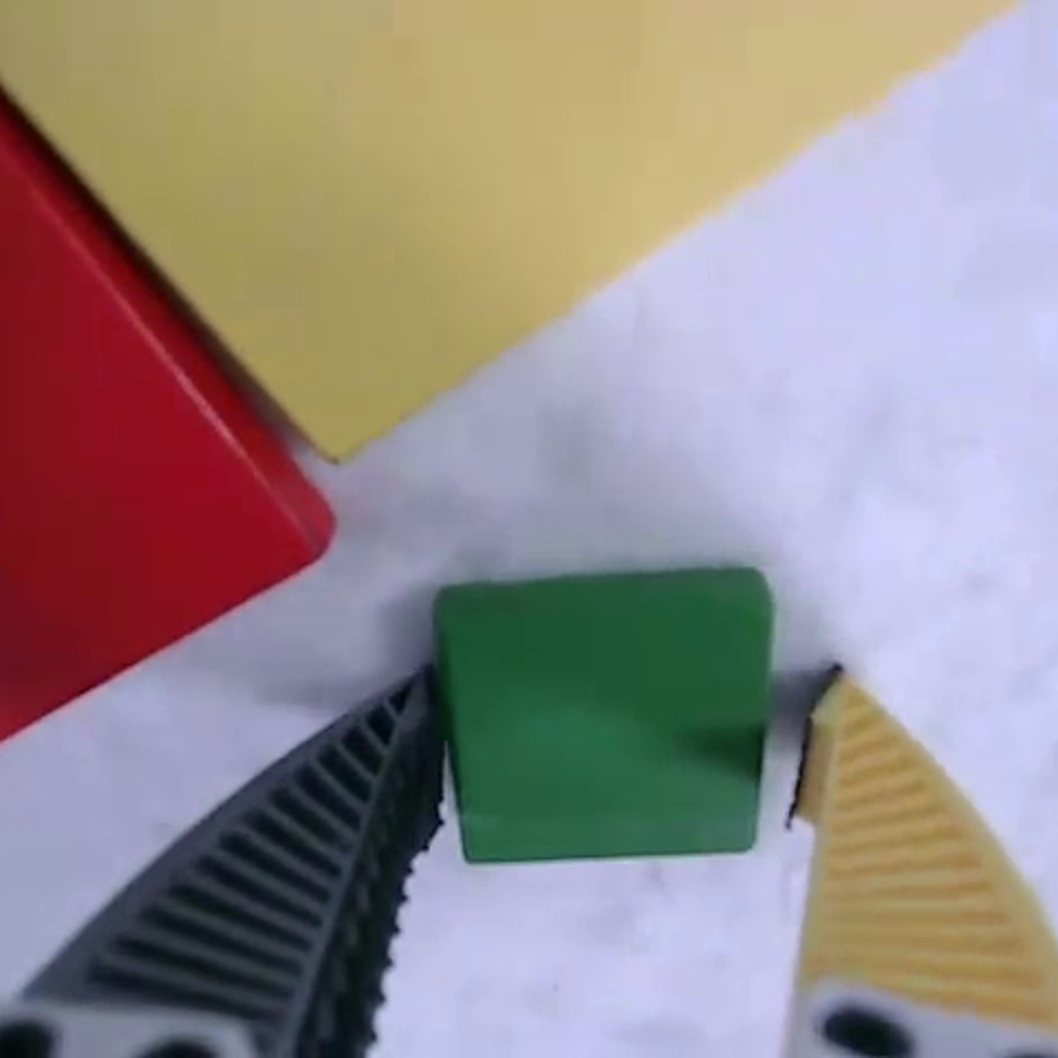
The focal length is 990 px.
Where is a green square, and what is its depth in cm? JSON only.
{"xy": [602, 710], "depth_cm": 10.9}
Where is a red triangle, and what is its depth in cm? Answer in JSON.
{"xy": [16, 441], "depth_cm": 9.4}
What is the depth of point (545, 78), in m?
0.079
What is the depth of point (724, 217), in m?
0.092
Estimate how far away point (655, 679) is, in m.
0.108
